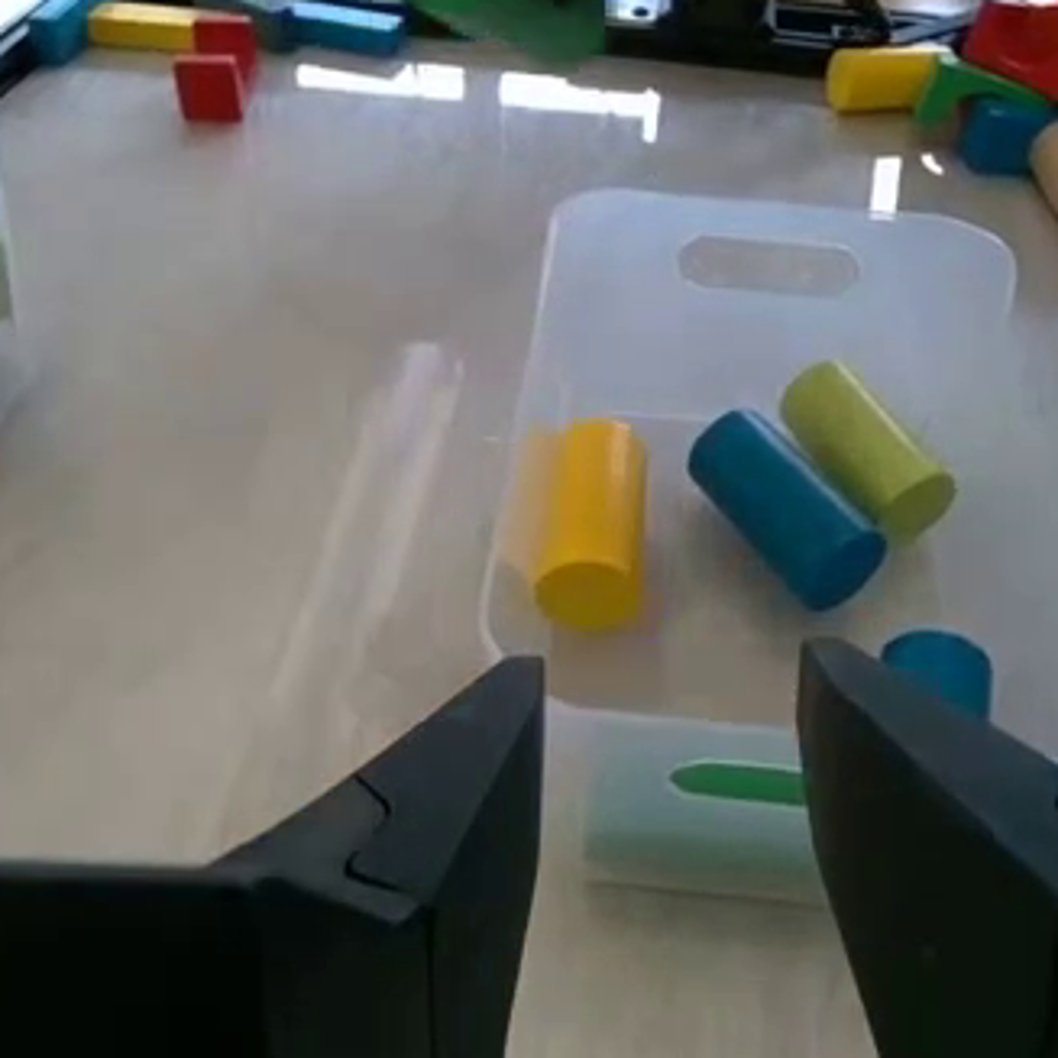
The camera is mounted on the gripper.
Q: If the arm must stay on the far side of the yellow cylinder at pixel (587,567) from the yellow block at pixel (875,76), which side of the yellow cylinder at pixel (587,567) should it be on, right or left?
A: left
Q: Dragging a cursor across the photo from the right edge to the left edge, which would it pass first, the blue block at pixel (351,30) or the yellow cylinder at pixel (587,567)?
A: the yellow cylinder
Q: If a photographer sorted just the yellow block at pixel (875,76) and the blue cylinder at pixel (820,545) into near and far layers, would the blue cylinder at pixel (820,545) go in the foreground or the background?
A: the foreground
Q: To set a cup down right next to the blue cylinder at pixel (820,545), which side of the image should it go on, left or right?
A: right
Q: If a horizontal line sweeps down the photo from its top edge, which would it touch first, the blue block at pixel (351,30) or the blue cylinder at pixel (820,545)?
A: the blue block
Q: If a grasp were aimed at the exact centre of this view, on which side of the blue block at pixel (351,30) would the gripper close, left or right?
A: right
